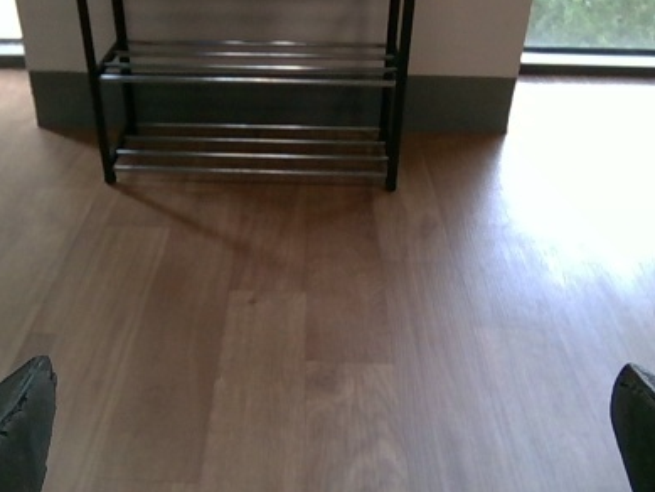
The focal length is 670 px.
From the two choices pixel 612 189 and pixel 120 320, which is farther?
pixel 612 189

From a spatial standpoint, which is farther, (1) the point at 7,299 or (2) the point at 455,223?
(2) the point at 455,223

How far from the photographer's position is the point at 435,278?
97.6cm

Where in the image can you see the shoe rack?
(248,5)

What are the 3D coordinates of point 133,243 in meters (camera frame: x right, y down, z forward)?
(-0.296, -0.004, 1.006)

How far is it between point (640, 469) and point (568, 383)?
0.78 m

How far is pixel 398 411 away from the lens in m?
0.77

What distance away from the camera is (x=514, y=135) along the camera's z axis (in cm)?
134.6

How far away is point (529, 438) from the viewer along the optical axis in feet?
2.46

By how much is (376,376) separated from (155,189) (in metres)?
0.54

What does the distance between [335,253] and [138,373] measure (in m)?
0.35

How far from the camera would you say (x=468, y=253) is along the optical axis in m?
1.03

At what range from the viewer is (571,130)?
4.496 feet

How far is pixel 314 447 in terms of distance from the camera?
2.392ft

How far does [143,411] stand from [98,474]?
89mm

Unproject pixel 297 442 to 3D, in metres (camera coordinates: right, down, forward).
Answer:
(-0.034, 0.213, 0.732)

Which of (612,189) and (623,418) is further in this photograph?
(612,189)

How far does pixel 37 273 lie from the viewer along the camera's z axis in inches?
36.91
